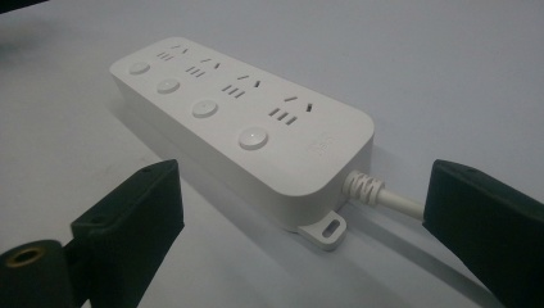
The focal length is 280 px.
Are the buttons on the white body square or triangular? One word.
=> Round
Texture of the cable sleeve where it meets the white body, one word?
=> Ribbed
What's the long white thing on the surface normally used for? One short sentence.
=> It's used to plug several electrical devices into one outlet.
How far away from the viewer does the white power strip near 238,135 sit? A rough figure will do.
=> 15 centimetres
